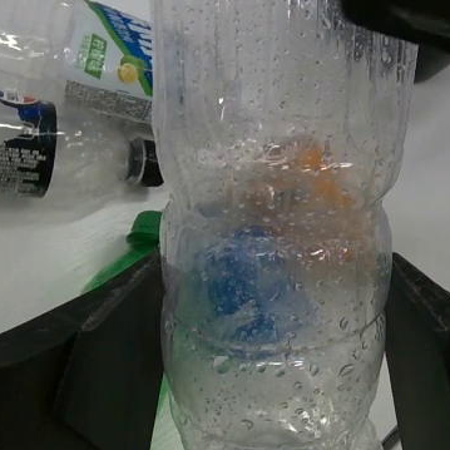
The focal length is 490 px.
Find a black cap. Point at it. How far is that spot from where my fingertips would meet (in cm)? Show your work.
Where the fingertips would meet: pixel (278, 261), depth ≈ 14.9 cm
Black cap: pixel (142, 169), depth ≈ 30.4 cm
Forward = object depth − fingertip depth = 30.4 − 14.9 = 15.5 cm
Right of the fingertips ≈ -9.1 cm
Down from the fingertips ≈ -4.0 cm
Distance = √(forward² + right² + down²) = √(15.5² + (-9.1)² + (-4.0)²) = 18.4 cm
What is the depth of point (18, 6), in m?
0.262
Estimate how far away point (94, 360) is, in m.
0.087
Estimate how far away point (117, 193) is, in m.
0.318
